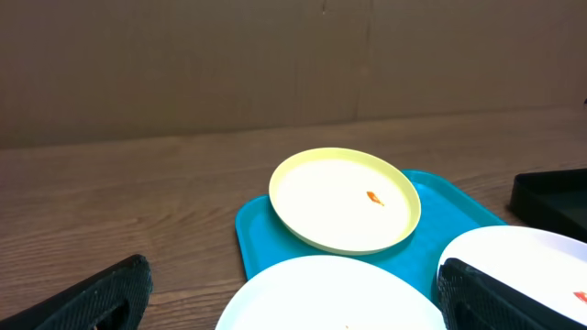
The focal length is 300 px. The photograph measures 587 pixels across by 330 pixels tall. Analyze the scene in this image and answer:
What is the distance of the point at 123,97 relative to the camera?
540 millimetres

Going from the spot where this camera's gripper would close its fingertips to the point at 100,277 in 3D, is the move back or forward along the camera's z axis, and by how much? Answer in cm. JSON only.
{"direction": "back", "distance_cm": 2.0}

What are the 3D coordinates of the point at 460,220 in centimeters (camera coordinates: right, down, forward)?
(20.9, 6.8, 37.3)

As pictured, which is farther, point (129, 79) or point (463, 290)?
point (129, 79)

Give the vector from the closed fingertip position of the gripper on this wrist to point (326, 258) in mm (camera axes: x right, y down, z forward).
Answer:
(31, 52, 181)

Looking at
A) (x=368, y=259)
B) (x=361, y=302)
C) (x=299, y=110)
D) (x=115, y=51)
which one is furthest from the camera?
(x=299, y=110)

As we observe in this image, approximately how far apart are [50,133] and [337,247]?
57.2cm

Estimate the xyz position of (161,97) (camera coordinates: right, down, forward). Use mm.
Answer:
(-248, -128, 554)

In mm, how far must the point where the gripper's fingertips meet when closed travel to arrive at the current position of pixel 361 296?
191

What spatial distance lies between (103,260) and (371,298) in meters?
0.274

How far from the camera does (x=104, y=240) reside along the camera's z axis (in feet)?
1.108

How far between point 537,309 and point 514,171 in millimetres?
529

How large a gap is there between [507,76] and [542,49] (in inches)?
3.63

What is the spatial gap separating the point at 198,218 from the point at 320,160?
18.2 centimetres

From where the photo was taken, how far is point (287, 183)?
1.267 feet

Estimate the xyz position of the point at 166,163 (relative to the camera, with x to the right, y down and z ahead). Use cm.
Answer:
(-21.3, -0.4, 49.6)

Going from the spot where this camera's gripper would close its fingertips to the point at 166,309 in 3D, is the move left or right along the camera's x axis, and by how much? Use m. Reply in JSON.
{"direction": "left", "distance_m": 0.113}

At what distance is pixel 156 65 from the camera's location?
20.61 inches

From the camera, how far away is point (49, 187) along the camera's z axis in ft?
1.406

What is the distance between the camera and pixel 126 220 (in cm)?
36.9

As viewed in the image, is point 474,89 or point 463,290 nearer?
point 463,290

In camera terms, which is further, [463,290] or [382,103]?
[382,103]

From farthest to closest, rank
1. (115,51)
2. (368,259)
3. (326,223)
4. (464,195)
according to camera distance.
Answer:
1. (115,51)
2. (464,195)
3. (326,223)
4. (368,259)

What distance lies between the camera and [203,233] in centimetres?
35.0

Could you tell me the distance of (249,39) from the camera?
1.752 feet

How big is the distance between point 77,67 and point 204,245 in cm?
40.6

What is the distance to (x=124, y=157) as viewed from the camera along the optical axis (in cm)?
51.3
